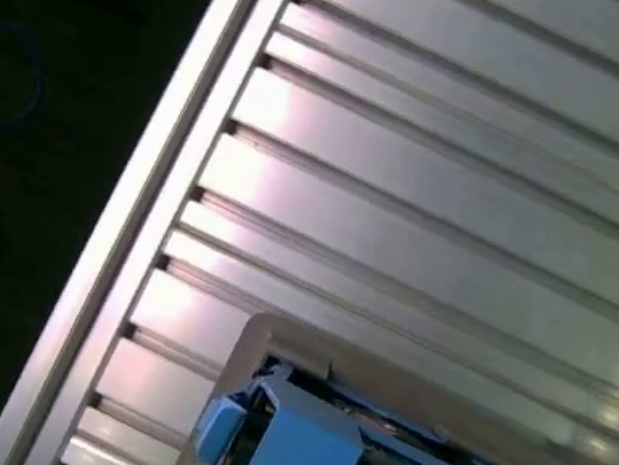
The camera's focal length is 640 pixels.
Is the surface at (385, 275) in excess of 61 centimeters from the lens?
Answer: Nope
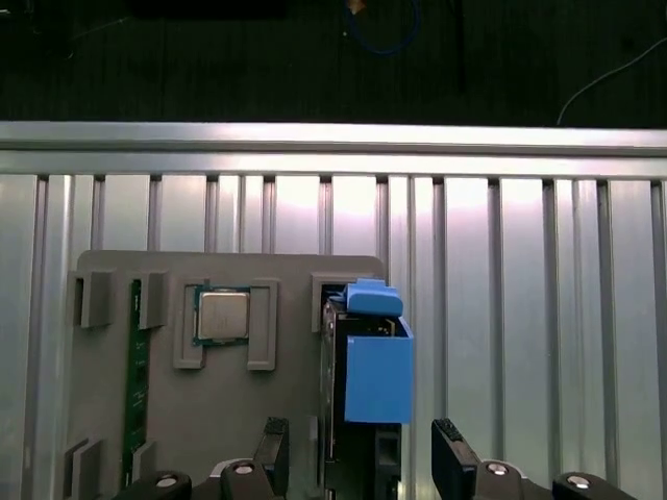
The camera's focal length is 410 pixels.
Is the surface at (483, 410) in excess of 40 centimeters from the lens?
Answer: Nope
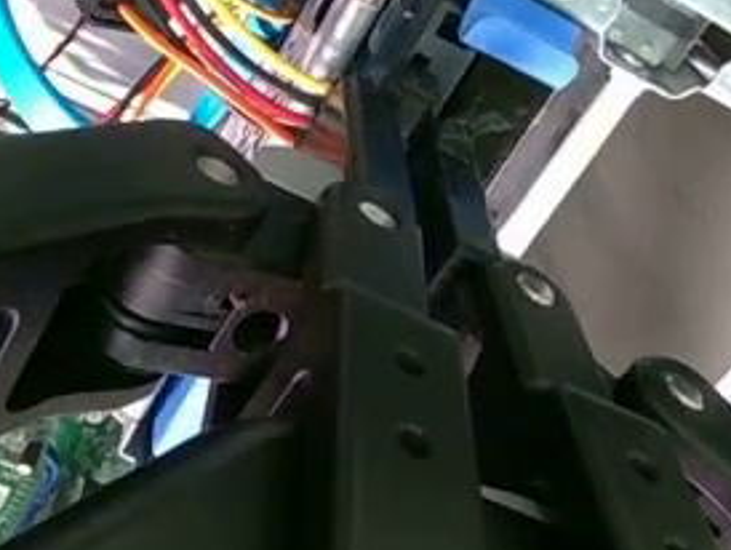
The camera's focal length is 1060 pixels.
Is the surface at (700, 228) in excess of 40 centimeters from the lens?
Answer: Nope
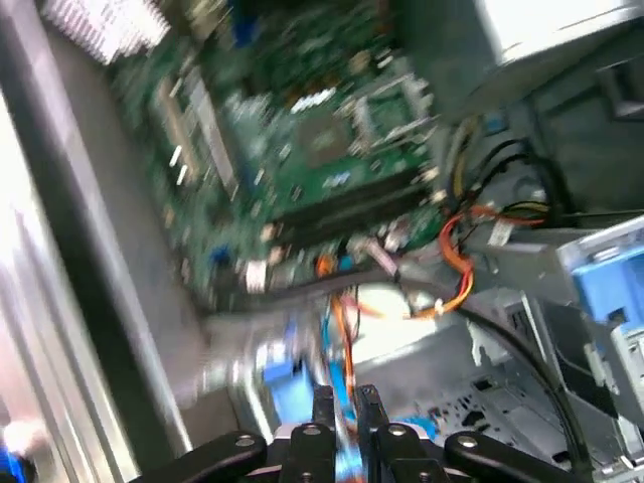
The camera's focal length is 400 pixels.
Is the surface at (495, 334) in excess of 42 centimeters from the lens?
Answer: Nope
